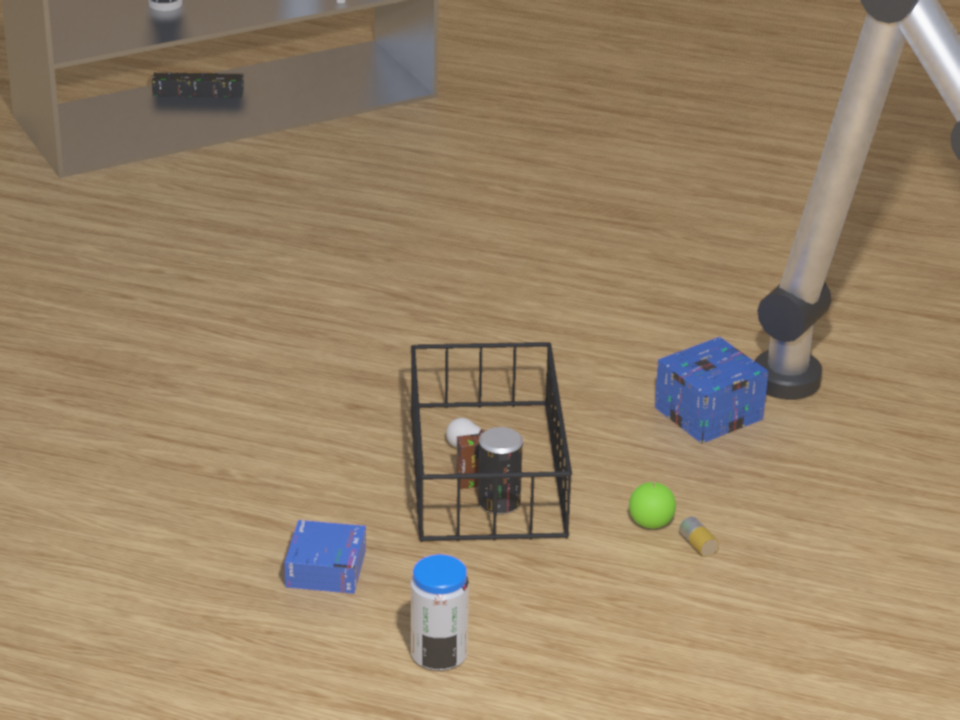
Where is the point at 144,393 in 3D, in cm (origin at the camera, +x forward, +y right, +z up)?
(378.5, -55.0, -5.5)

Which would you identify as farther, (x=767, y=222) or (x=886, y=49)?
(x=767, y=222)

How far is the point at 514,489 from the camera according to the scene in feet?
11.493

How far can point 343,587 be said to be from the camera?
10.994ft

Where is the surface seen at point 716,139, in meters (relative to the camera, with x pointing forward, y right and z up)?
(4.576, 0.469, 0.437)

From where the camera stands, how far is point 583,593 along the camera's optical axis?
336.6 cm

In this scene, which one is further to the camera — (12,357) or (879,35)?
(12,357)

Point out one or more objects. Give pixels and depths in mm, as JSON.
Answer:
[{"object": "box", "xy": [710, 389], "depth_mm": 3650}, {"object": "jar", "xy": [439, 612], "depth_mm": 3153}]

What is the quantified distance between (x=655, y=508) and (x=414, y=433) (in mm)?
432

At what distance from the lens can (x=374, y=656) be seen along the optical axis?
3.240 metres

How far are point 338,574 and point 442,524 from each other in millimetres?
227

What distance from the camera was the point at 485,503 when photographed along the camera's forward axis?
11.539 feet

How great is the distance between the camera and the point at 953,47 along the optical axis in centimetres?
336.2

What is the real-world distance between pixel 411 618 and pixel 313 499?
0.411 m

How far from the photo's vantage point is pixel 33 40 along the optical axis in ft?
14.185

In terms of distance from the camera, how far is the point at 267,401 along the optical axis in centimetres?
377.1

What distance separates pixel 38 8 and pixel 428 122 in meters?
0.821

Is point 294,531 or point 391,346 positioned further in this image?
point 391,346
